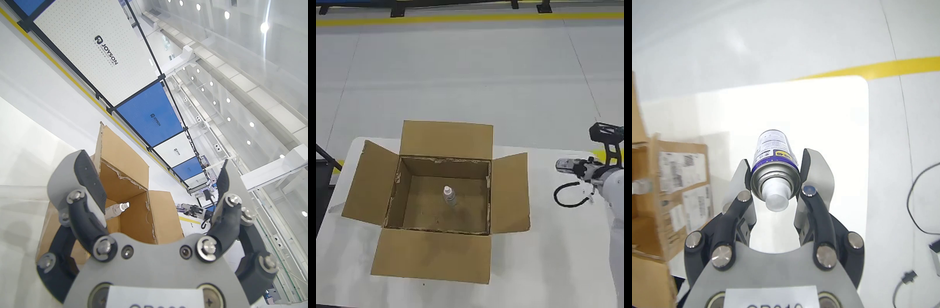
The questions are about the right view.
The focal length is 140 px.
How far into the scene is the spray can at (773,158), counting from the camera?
0.107 m.
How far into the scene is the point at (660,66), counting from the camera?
1.045 m.
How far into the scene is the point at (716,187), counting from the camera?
0.380 m.
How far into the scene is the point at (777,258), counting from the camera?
0.057 m.
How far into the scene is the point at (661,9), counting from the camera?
1.051 m.
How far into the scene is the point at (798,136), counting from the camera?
0.349 m.
